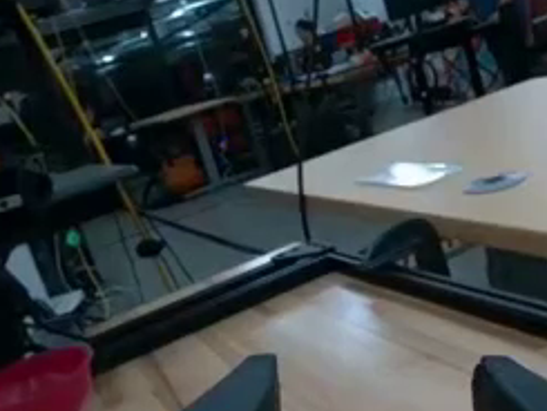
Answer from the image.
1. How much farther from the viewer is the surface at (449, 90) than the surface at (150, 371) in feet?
11.2 feet
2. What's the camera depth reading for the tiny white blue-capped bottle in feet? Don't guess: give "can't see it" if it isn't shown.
can't see it
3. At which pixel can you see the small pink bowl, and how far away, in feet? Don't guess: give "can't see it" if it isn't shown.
(30, 392), 2.1 feet
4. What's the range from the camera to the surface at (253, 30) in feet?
16.6 feet
